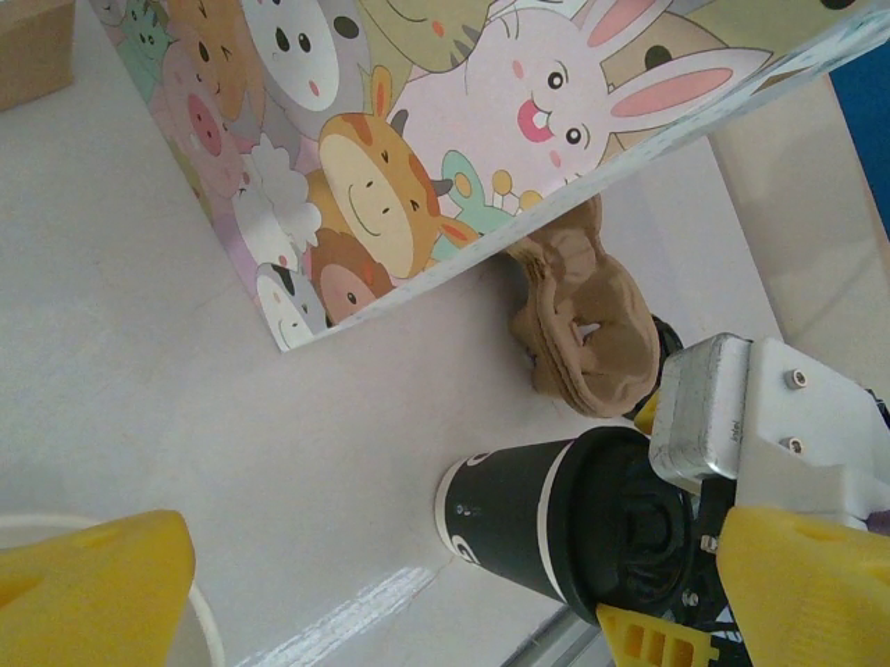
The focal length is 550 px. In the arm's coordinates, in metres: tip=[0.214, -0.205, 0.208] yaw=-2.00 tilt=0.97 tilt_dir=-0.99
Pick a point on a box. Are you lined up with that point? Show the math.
Box: at (366, 146)
Where the gripper would land if it went straight down: (187, 526)
Error right in the image ≈ 0.008 m
Error up in the image ≈ 0.117 m
Image right, in the arm's axes = (cos(yaw), sin(yaw)) = (cos(-2.00), sin(-2.00)) = (-0.416, -0.909)
Image up, in the arm's axes = (-sin(yaw), cos(yaw)) = (0.909, -0.416)
Move = error right · image right + error up · image up = 0.008 · (-0.416, -0.909) + 0.117 · (0.909, -0.416) = (0.103, -0.056) m
Goal = tip + move = (0.214, -0.205) + (0.103, -0.056) = (0.317, -0.261) m
Length of the move = √(0.103² + (-0.056)²) = 0.117 m
Lined up (within 0.02 m)? 0.117 ≥ 0.02, so no
